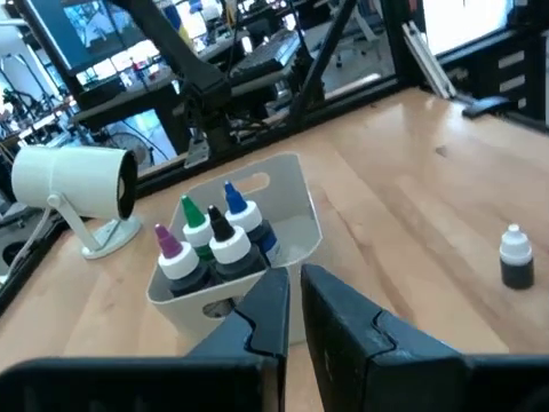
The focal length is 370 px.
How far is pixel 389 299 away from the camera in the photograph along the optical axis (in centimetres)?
29.5

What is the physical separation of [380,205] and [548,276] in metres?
0.170

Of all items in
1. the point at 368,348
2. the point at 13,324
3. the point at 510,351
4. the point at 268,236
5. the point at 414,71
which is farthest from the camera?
the point at 414,71

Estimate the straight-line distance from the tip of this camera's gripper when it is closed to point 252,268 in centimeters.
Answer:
15.9

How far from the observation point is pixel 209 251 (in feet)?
0.966

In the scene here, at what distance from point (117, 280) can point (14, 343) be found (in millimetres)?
139

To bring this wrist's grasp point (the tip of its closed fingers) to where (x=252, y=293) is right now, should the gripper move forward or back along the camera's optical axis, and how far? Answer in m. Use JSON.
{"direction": "back", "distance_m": 0.025}

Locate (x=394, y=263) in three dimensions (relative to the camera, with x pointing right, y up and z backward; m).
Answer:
(0.103, -0.050, -0.326)

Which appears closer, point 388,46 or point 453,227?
point 453,227

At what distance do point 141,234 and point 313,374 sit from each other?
0.393 metres

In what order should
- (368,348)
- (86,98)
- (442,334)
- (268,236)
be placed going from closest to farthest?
(368,348) < (442,334) < (268,236) < (86,98)

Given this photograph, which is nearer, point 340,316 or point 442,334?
point 340,316

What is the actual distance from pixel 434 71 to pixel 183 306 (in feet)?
1.798

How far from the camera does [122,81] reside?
1.201 meters

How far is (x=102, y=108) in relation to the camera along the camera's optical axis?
112.1 cm

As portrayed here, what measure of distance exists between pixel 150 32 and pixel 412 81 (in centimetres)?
46.1

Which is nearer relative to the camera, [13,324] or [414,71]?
[13,324]

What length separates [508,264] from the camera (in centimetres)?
25.6

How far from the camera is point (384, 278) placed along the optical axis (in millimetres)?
315

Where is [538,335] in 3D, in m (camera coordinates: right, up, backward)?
(0.161, -0.080, -0.232)

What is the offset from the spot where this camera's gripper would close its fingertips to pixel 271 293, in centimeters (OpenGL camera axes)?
(-0.5, 0.0, 2.5)

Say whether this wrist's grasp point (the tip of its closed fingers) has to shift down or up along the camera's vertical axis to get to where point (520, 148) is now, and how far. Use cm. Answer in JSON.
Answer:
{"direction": "up", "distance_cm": 8.1}

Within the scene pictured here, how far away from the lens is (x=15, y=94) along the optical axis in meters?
3.723

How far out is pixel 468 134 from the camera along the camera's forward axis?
46.8 cm

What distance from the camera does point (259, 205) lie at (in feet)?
1.427

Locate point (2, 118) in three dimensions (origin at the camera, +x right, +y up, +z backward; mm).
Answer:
(-2763, 891, -3607)

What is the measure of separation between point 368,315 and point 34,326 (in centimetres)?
51.0
